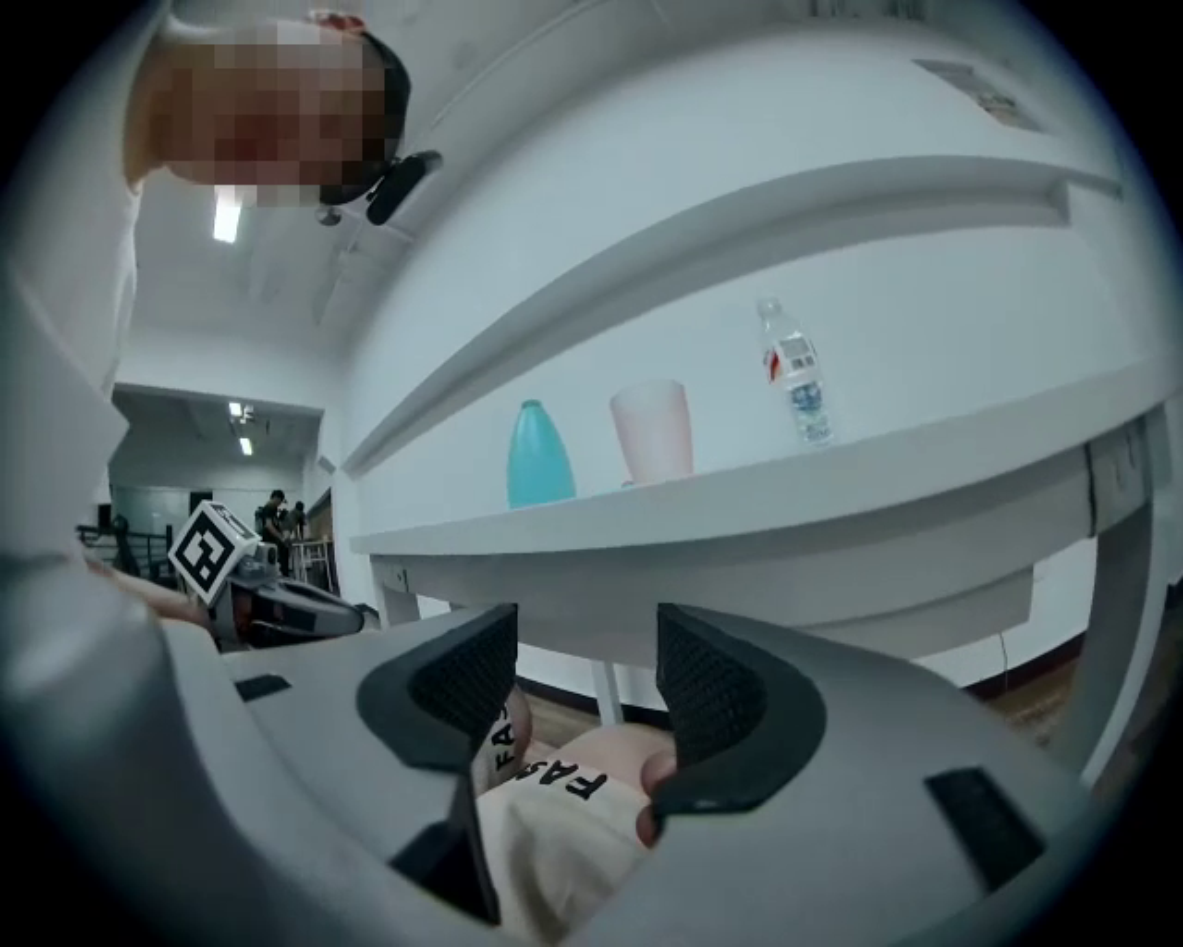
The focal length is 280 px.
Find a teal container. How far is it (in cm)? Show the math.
Pixel: (538, 457)
Edge pixels: (509, 456), (564, 446)
Apparent span = √((564 − 509)² + (456 − 446)²) = 56 px
True span ≈ 6.4 cm
Distance from the camera = focal length × true span ÷ apparent span = 280 × 6.4 ÷ 56 = 32.0 cm
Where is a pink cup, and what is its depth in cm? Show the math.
Pixel: (651, 435)
Edge pixels: (618, 439), (690, 425)
Apparent span = √((690 − 618)² + (439 − 425)²) = 73 px
True span ≈ 6.9 cm
Distance from the camera = focal length × true span ÷ apparent span = 280 × 6.9 ÷ 73 = 26.5 cm
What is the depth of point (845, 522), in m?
0.085
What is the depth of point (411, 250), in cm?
173.3
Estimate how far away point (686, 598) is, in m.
0.120
